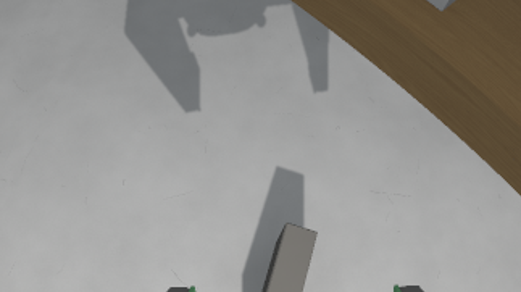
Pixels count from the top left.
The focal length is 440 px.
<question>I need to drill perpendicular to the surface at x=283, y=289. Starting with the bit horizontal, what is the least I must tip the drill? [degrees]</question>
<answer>Approx. 90 deg.</answer>
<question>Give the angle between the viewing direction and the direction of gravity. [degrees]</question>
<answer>Approx. 31 deg.</answer>
